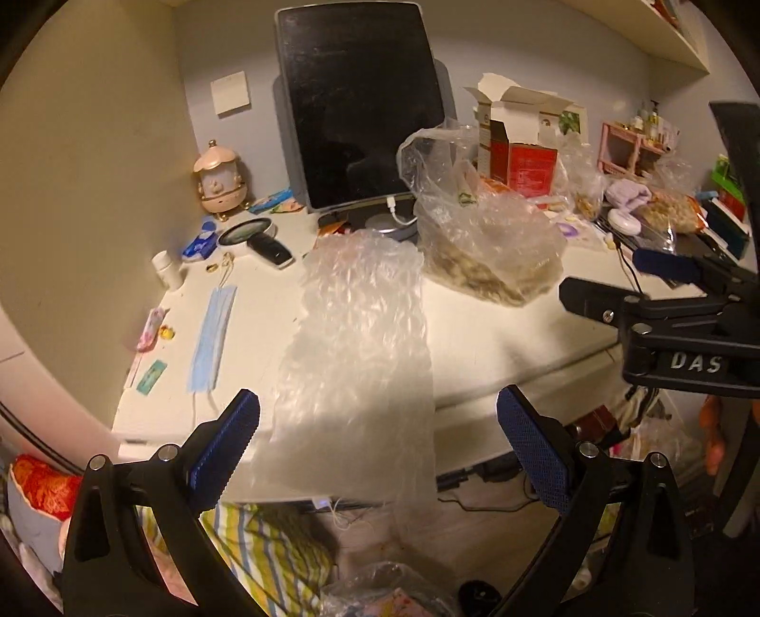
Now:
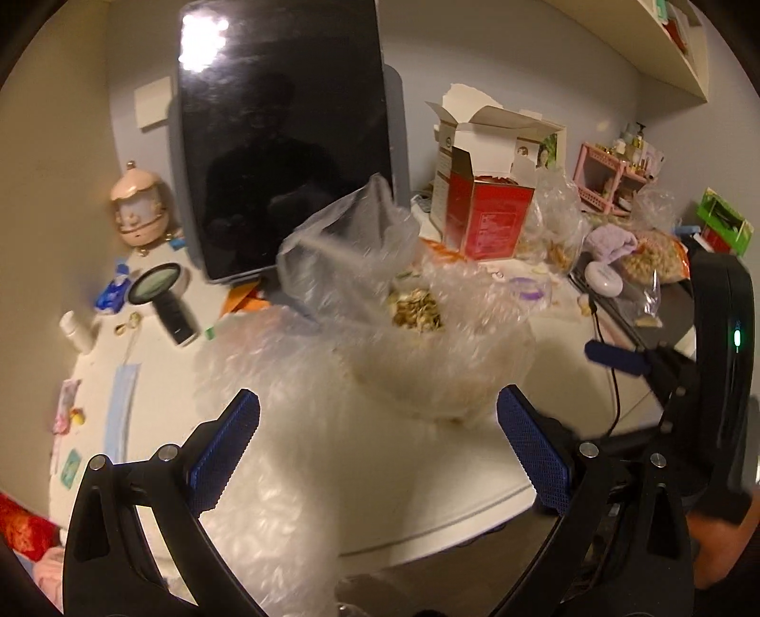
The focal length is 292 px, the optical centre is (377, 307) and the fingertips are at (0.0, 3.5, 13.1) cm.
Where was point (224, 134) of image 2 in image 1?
[324, 103]
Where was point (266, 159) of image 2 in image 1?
[357, 122]
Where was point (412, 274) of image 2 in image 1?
[471, 200]
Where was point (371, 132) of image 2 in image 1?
[426, 109]
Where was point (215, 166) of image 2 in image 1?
[318, 127]
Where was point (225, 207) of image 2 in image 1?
[327, 155]
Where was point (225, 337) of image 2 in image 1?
[330, 245]
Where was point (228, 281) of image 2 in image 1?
[329, 210]
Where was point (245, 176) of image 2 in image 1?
[342, 134]
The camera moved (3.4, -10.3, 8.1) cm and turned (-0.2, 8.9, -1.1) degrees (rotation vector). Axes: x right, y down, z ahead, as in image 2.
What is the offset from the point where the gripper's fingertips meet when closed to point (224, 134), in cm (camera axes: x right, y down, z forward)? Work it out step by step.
Match in image 1: (324, 103)
Lens distortion: too large to triangulate
Depth ≈ 21.1 cm
Right of the camera ≈ -14.3 cm
Down from the camera ≈ -16.3 cm
From the fingertips = (right, down, depth) − fingertips = (-14.3, -16.3, 21.1) − (0.0, 3.5, 13.1) = (-14.3, -19.8, 8.0) cm
Between the fingers? no
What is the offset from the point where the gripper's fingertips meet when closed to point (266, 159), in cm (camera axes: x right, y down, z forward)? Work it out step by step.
Match in image 1: (357, 122)
Lens distortion: too large to triangulate
Depth ≈ 23.8 cm
Right of the camera ≈ -10.6 cm
Down from the camera ≈ -14.2 cm
From the fingertips = (right, down, depth) − fingertips = (-10.6, -14.2, 23.8) − (0.0, 3.5, 13.1) = (-10.6, -17.7, 10.7) cm
Between the fingers? no
